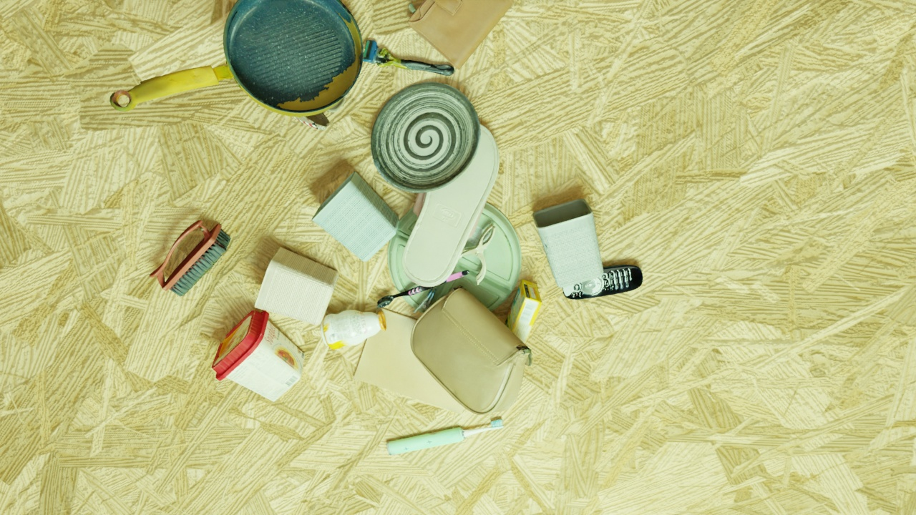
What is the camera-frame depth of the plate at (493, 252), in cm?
111.3
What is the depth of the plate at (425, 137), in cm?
102.1
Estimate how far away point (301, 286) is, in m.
1.057
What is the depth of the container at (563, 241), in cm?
106.9
